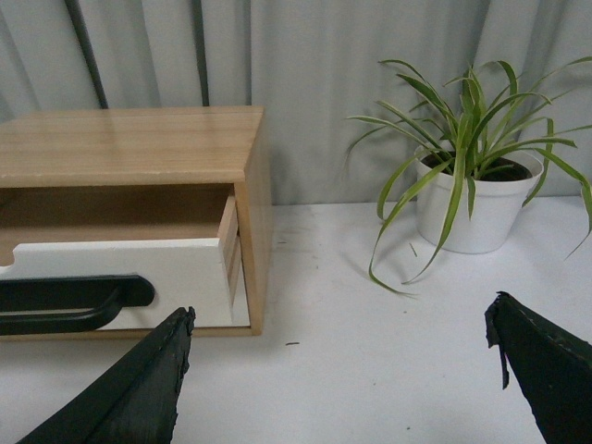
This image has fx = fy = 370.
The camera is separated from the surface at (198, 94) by 583 mm.
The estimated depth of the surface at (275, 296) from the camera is 500 mm.
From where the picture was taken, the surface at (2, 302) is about 261 mm away.
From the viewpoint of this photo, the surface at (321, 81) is 591 mm away.
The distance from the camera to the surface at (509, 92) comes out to 586 mm.
